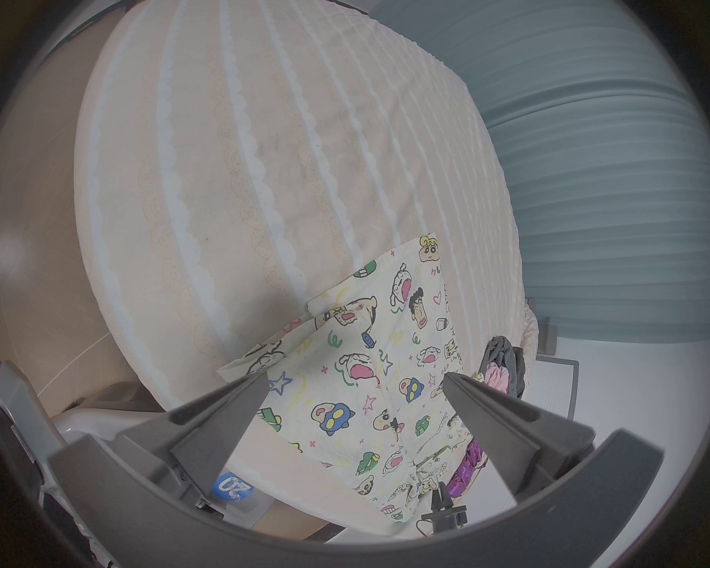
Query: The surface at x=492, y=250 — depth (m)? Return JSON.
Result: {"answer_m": 0.533}
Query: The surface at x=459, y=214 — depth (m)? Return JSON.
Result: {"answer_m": 0.389}
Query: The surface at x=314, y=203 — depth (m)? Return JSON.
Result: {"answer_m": 0.189}
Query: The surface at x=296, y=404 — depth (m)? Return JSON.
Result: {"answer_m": 0.160}
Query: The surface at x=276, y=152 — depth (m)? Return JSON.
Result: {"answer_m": 0.163}
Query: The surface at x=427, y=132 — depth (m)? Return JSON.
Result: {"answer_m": 0.333}
